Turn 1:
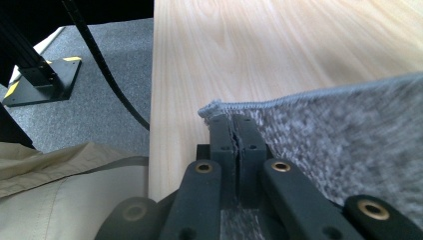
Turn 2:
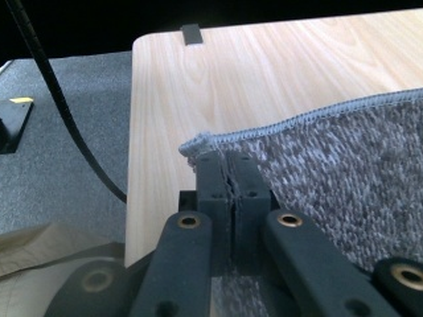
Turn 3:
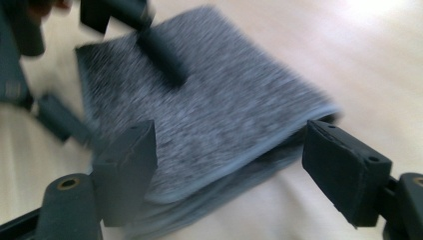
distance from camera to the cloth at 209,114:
132 mm.
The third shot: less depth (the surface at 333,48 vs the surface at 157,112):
The surface at 157,112.
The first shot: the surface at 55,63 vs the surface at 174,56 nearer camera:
The surface at 174,56.
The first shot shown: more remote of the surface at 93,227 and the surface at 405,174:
The surface at 93,227.
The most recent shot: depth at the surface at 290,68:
177 mm.
